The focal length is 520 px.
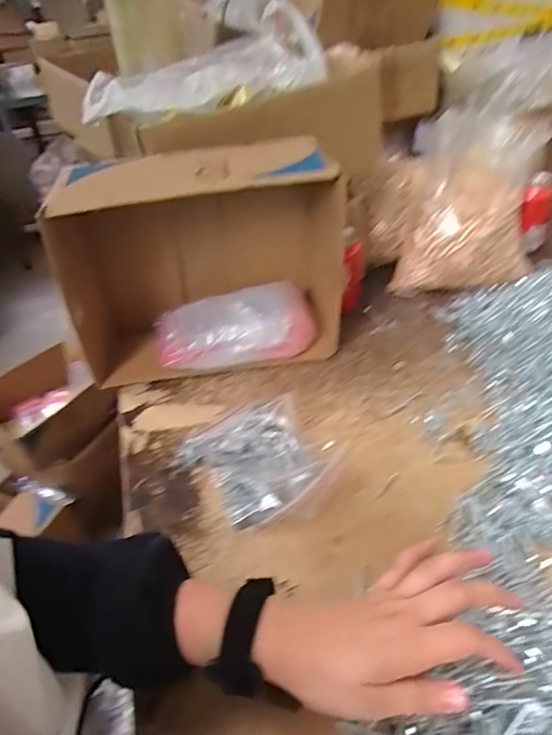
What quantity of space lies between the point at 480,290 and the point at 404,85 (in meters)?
0.64

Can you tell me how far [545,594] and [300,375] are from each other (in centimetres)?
35.7

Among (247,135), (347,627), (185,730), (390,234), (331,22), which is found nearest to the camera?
(347,627)

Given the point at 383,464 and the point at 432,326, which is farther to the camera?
the point at 432,326

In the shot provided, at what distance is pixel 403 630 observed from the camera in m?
0.32

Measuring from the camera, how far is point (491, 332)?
0.69m

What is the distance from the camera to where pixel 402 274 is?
809mm

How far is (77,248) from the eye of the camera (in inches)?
23.09

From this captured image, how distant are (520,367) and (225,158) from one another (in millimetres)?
419

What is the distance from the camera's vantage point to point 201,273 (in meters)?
0.73

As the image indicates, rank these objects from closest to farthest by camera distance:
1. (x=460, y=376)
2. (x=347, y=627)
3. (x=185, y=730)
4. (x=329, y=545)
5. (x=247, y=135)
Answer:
(x=347, y=627), (x=185, y=730), (x=329, y=545), (x=460, y=376), (x=247, y=135)

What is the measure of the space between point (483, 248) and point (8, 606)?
71.5 centimetres

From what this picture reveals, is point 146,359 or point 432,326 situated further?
point 432,326

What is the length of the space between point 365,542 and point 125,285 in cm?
44.5

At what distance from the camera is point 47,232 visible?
536 millimetres

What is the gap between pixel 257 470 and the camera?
1.658 feet

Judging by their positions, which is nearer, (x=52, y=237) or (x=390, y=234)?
(x=52, y=237)

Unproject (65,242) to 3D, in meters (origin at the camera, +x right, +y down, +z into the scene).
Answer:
(-0.229, -0.136, 0.563)

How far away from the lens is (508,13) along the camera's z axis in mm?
1273

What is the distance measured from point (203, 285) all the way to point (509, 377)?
1.401 feet

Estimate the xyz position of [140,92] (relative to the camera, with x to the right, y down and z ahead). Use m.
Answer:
(-0.165, -0.335, 0.629)

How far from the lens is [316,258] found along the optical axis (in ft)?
2.48

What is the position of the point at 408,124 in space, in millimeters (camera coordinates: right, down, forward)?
(324, -593, 1260)
